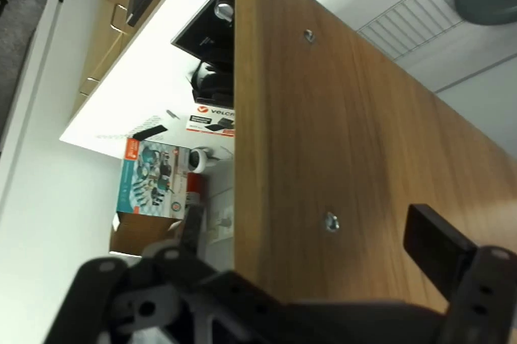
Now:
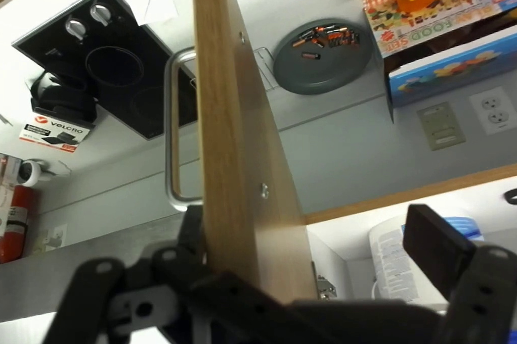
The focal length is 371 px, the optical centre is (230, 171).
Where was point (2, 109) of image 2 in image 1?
[168, 105]
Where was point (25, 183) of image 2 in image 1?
[195, 170]
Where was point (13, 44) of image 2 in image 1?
[172, 42]
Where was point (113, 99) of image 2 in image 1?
hidden
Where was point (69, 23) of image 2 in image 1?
[218, 7]
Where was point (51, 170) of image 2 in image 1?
[215, 156]
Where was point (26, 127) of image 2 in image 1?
[190, 118]
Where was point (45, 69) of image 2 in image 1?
[201, 60]
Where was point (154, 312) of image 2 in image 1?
on the gripper
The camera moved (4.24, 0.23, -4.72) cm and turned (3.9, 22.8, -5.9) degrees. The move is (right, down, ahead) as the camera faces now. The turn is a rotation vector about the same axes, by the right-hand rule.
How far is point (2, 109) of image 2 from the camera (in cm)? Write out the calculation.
In image 1: (168, 105)
Lens distortion: small
Without the rotation = (168, 105) rotated by (-3.9, -22.8, 5.9) degrees = (5, 107)
Shift in x = 5 − 2 = 3 px, too small to triangulate
Depth by eye ≈ 106.4 cm
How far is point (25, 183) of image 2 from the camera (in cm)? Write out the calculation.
In image 1: (195, 170)
Lens distortion: small
Without the rotation = (195, 170) rotated by (-3.9, -22.8, 5.9) degrees = (30, 185)
Shift in x = 30 − 25 = 5 px, too small to triangulate
Depth by eye ≈ 130.7 cm
